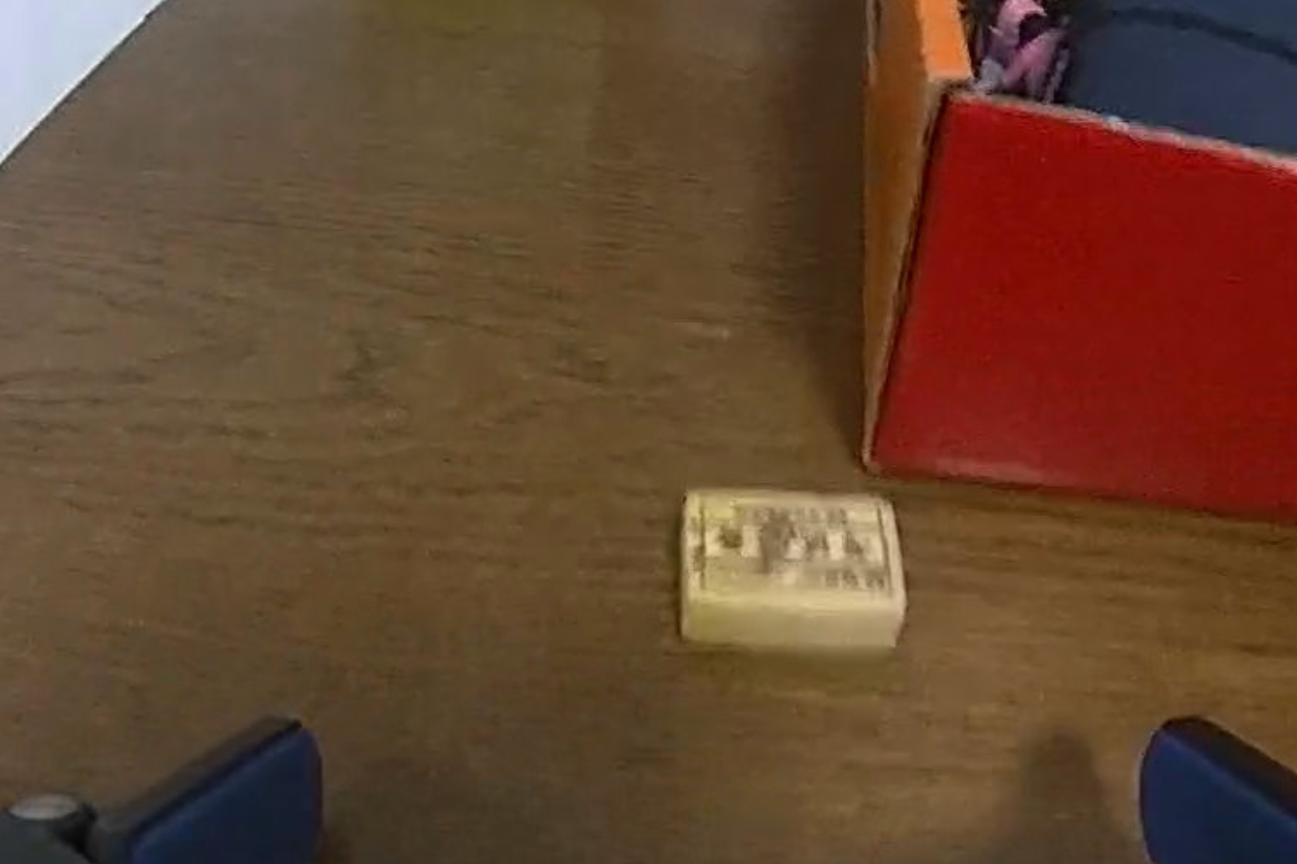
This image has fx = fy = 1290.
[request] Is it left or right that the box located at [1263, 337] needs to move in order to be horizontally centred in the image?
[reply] left
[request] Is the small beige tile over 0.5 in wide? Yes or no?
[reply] yes
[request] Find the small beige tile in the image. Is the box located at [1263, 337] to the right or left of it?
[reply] right
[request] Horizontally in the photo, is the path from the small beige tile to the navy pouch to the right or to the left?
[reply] right
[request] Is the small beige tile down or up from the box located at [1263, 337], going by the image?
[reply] down
